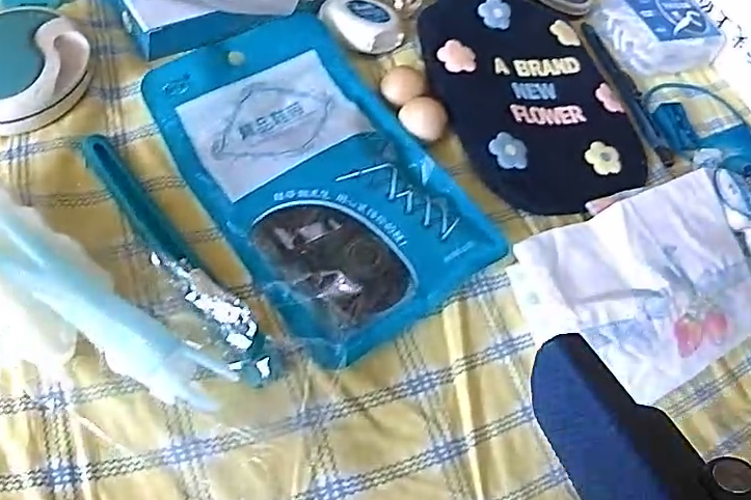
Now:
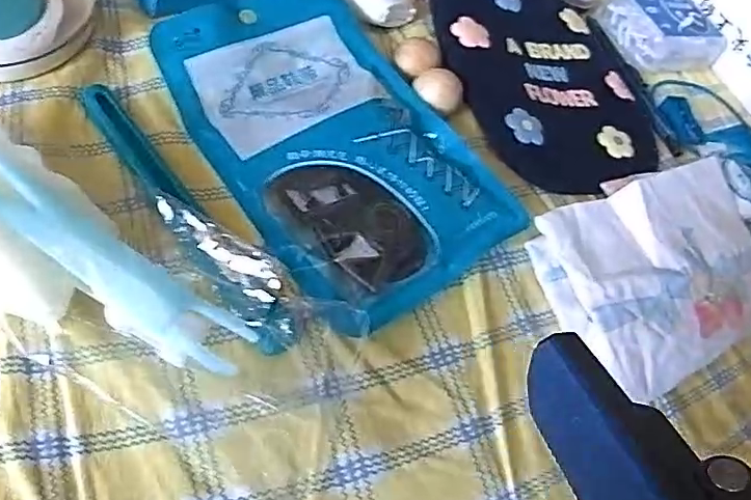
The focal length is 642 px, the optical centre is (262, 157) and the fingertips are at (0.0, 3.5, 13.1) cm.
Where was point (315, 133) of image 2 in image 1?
[300, 172]
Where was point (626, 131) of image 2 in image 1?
[615, 146]
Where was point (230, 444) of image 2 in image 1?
[220, 469]
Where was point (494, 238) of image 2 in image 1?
[473, 267]
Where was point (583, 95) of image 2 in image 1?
[571, 112]
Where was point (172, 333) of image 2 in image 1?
[162, 375]
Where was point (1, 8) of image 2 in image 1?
[3, 66]
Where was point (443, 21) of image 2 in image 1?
[429, 46]
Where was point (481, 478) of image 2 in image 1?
[452, 497]
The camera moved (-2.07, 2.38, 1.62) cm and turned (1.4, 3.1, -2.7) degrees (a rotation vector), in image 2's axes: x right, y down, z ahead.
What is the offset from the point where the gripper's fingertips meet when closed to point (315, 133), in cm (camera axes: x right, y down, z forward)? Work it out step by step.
Same point in image 1: (300, 172)
Lens distortion: small
Without the rotation = (300, 172) rotated by (-1.4, -3.1, 2.7) degrees = (264, 189)
Parallax in y = 189 − 133 = 56 px
Pixels from centre = 189 − 157 = 32 px
Depth = (focal length × move down − pixels from centre × move ahead) ÷ parallax = (642 × 2.38 − 32 × 1.62) ÷ 56 = (1527.96 − 51.84) ÷ 56 = 1476.12 ÷ 56 = 26.4 cm
Right of the camera = (x − centre x) × depth ÷ focal length = (315 − 262) × 26.4 ÷ 642 = 2.2 cm
Down from the camera = (y − centre y) × depth ÷ focal length = (133 − 157) × 26.4 ÷ 642 = -1.0 cm
From the fingertips = (right, down, depth) − fingertips = (2.2, -1.0, 26.4) − (0.0, 3.5, 13.1) = (2.2, -4.5, 13.3) cm
Between the fingers? no
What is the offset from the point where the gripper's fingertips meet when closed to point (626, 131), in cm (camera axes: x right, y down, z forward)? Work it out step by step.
Same point in image 1: (615, 146)
Lens distortion: too large to triangulate
Depth by eye ≈ 30.1 cm
Right of the camera ≈ 19.3 cm
Down from the camera ≈ -1.4 cm
From the fingertips = (right, down, depth) − fingertips = (19.3, -1.4, 30.1) − (0.0, 3.5, 13.1) = (19.3, -4.9, 17.0) cm
Between the fingers? no
